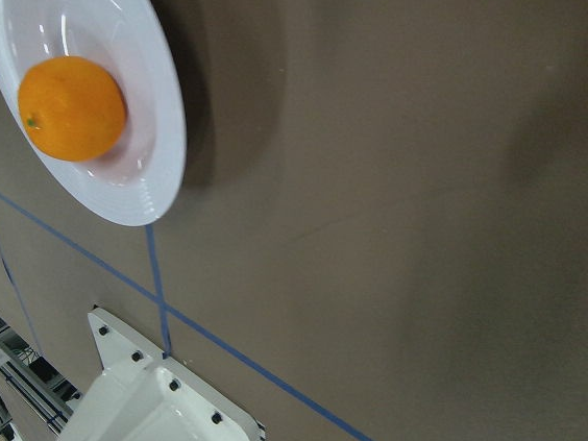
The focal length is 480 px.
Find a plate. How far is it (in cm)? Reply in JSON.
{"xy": [40, 14], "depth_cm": 33.9}
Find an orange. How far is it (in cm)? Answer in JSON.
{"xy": [72, 112], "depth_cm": 31.0}
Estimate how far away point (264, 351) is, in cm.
38.7
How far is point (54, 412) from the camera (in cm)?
145.4
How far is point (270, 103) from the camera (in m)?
0.261
